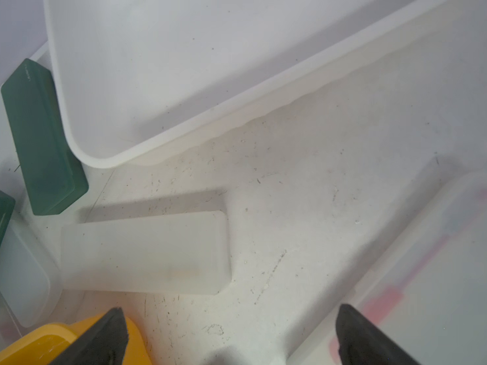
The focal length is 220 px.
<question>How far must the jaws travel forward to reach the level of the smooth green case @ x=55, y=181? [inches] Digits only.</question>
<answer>7.1</answer>
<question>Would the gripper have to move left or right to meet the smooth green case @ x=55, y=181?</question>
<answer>left</answer>
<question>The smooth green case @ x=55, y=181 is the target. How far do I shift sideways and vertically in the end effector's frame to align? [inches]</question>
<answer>8.3 left / 0.8 down</answer>
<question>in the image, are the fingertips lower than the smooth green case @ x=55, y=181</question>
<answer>yes</answer>
